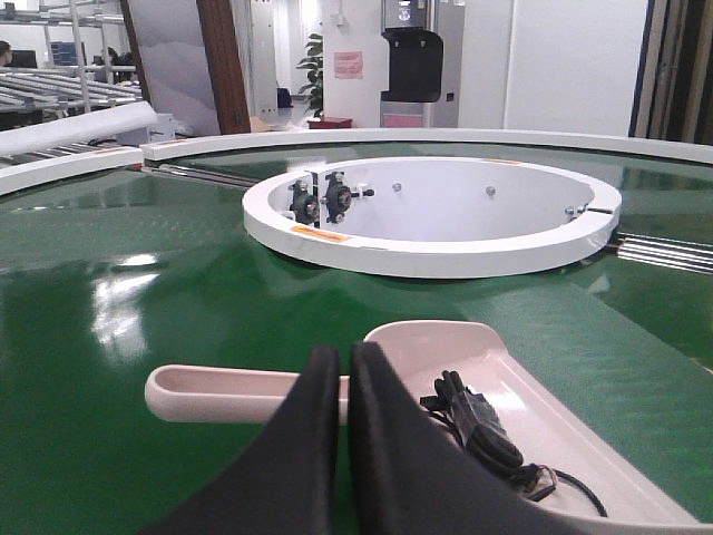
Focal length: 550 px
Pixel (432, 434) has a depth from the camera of 8 cm.
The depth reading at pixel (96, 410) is 41 cm.
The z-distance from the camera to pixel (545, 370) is 45 cm.
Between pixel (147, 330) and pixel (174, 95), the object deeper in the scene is pixel (174, 95).
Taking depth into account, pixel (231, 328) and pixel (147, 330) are 8 cm apart.
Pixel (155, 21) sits 201 cm from the camera.
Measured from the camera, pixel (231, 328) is 53 cm away.
